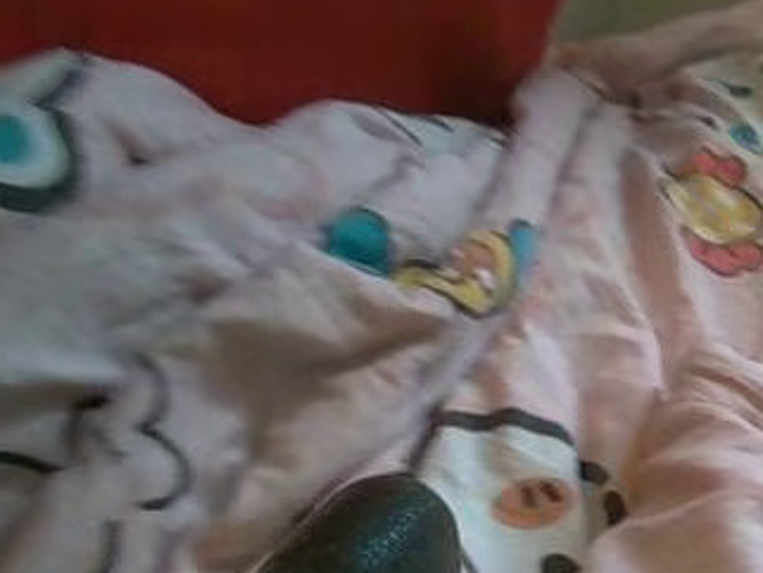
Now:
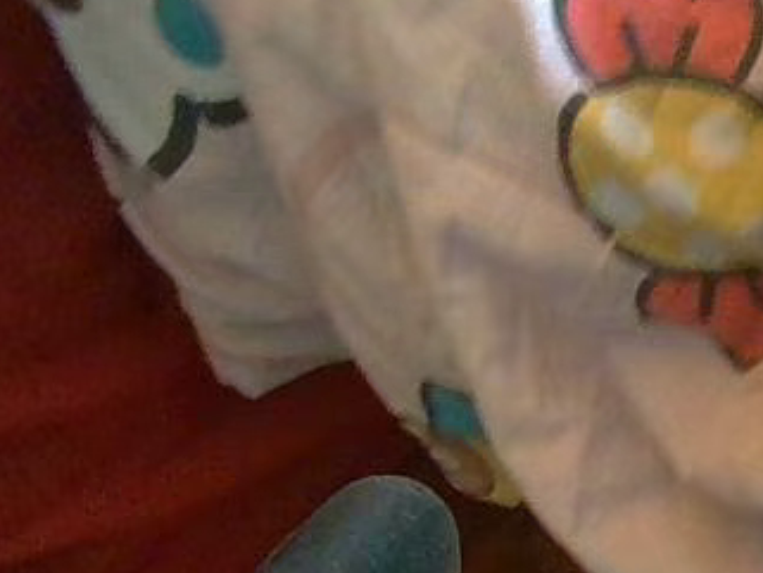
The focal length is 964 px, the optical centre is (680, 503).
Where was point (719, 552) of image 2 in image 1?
out of view
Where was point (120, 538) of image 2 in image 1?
out of view
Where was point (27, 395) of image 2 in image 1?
out of view
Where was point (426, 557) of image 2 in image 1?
on the gripper
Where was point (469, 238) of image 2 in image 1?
out of view
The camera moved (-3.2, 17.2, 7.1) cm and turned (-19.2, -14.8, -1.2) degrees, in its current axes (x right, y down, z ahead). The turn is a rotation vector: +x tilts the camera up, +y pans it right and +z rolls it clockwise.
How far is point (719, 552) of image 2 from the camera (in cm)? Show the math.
In image 1: out of view, so can't triangulate
Depth by eye ≈ 32.7 cm
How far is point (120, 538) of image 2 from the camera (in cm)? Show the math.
In image 1: out of view, so can't triangulate
Depth by eye ≈ 50.4 cm
